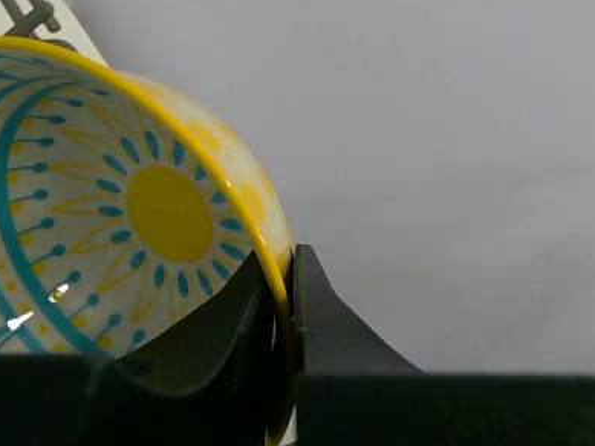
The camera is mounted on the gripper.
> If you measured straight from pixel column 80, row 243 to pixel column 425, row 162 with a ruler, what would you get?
Roughly 40.0 cm in a straight line.
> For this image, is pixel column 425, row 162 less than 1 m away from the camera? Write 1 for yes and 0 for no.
1
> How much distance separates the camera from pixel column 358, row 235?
57.6 cm.
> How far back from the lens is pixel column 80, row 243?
The camera is 18.7 cm from pixel column 80, row 243.
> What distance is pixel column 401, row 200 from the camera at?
Somewhere near 55.4 cm.
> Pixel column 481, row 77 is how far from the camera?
Around 50.2 cm.
